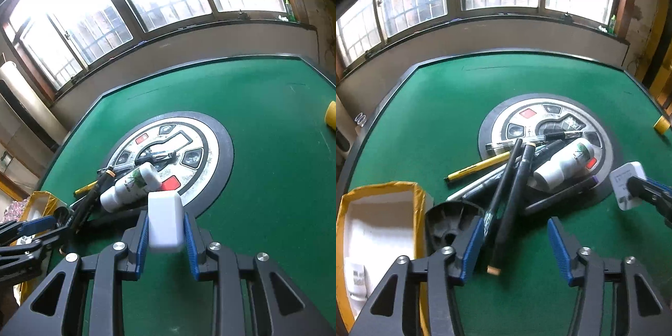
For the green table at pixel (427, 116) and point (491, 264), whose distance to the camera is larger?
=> the green table at pixel (427, 116)
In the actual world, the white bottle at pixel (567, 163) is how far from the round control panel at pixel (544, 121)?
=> about 10.5 centimetres
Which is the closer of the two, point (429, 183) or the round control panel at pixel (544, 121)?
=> point (429, 183)
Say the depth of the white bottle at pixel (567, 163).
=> about 16.3 centimetres
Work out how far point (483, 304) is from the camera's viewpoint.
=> about 11.9 centimetres
